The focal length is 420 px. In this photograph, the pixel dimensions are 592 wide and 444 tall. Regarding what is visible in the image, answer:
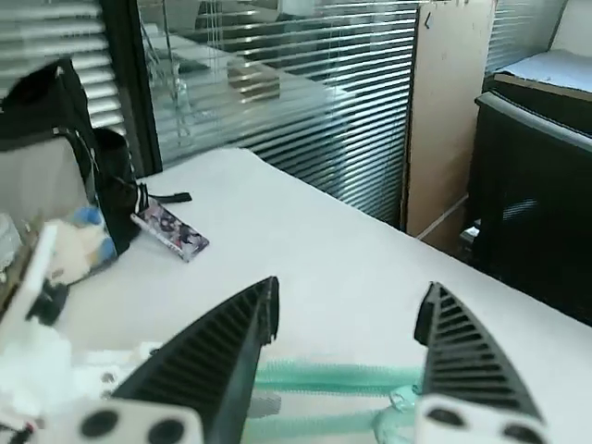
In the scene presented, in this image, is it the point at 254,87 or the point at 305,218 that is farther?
the point at 254,87

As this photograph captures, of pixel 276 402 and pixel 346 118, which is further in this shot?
pixel 346 118

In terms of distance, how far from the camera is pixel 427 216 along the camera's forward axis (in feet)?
4.153

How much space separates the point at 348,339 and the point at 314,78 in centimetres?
66.3

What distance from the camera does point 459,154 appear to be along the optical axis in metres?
1.280

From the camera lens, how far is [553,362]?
0.427 metres

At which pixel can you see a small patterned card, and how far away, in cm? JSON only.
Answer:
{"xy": [171, 231], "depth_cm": 56.6}

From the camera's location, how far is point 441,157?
1209 millimetres

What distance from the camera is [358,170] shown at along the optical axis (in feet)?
3.879

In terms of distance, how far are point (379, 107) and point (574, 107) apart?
60.5 centimetres

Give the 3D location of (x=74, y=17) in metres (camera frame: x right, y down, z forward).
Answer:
(-0.321, -0.286, 0.580)

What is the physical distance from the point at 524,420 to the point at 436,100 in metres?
1.127

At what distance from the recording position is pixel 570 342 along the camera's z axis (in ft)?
1.464

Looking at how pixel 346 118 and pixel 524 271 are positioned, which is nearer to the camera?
pixel 524 271

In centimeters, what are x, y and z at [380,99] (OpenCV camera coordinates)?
(20.1, -32.8, 111.5)

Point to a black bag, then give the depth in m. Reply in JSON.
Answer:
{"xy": [110, 185], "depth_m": 0.510}

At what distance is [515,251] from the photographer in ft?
2.155

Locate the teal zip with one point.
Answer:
(324,377)

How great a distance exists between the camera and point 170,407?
0.076 meters

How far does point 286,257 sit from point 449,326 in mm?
452
